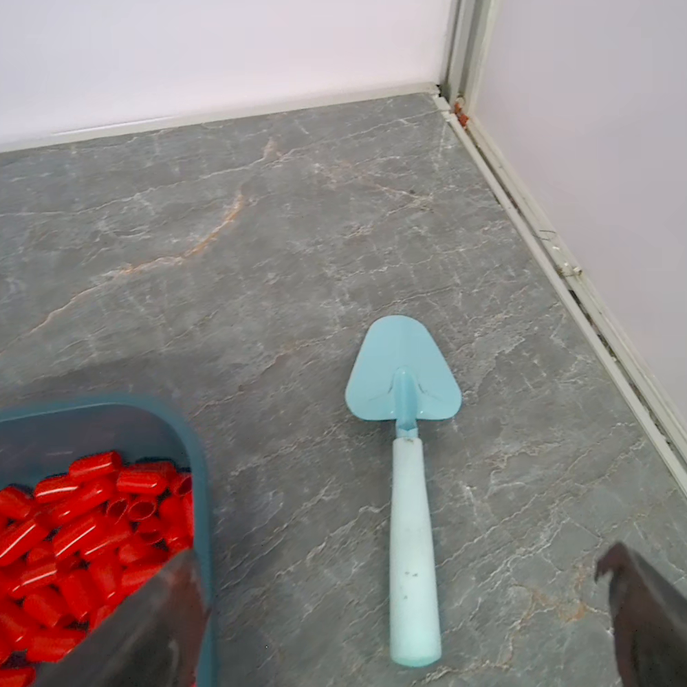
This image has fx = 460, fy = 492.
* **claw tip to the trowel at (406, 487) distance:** 16 cm
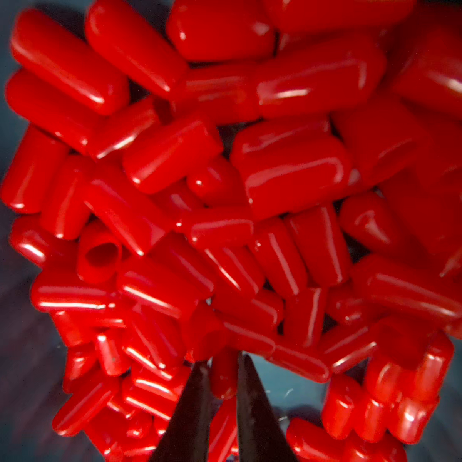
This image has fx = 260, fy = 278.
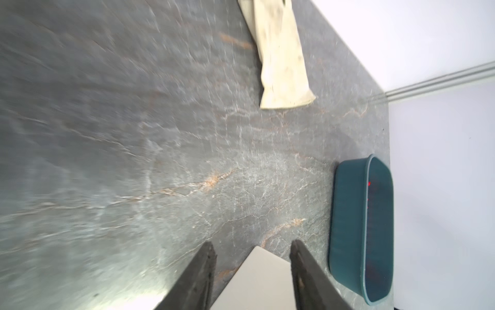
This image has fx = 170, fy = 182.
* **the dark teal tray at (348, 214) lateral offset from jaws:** 18 cm to the right
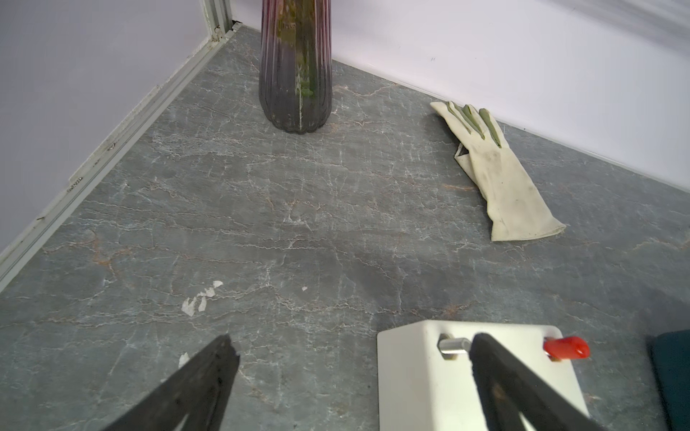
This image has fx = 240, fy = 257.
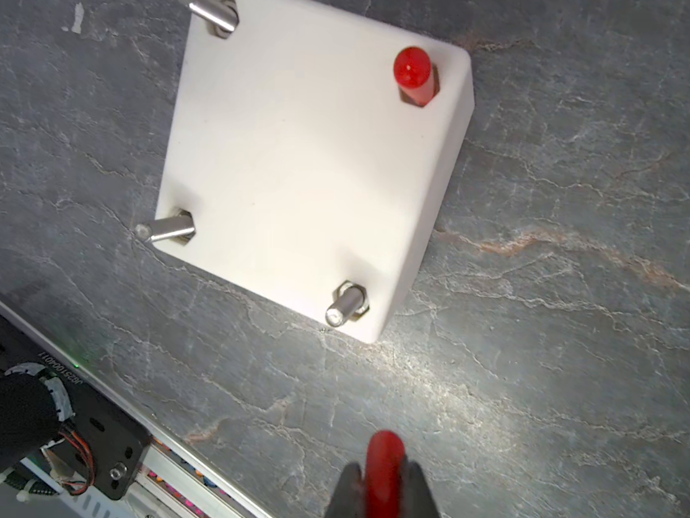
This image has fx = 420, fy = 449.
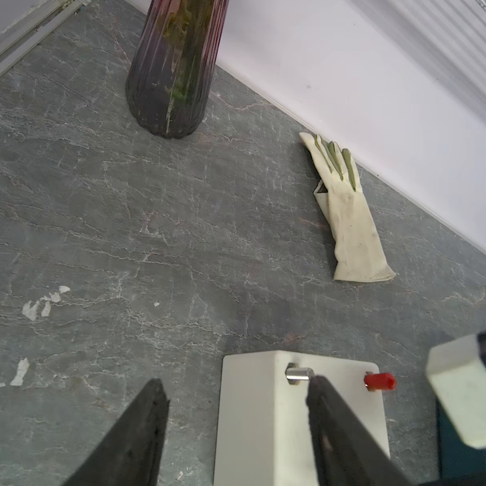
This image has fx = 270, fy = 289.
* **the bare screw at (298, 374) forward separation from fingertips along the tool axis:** 8 cm
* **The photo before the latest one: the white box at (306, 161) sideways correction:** 3 cm to the left
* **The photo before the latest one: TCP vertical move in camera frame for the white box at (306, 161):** up
